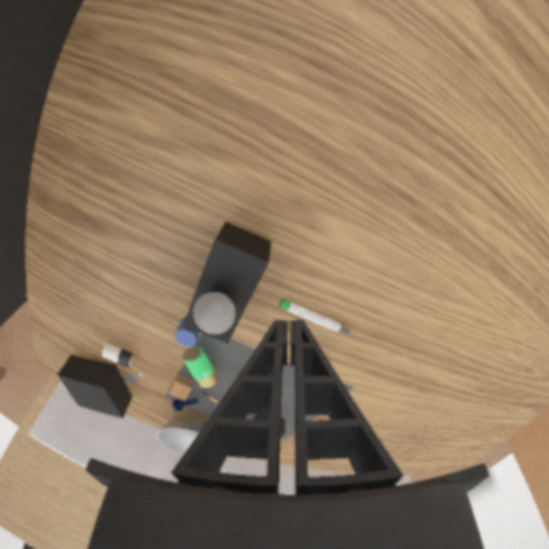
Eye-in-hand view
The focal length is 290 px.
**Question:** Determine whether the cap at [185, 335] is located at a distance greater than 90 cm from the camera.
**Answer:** No

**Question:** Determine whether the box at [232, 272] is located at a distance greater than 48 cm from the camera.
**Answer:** No

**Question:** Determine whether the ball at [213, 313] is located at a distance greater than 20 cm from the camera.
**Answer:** Yes

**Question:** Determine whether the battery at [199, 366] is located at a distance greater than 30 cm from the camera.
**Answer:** Yes

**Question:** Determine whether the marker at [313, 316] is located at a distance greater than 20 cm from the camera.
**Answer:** Yes

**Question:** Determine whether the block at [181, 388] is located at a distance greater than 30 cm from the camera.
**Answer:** Yes

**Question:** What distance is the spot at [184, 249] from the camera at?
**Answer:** 34.4 cm

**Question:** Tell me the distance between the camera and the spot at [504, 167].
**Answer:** 26.8 cm

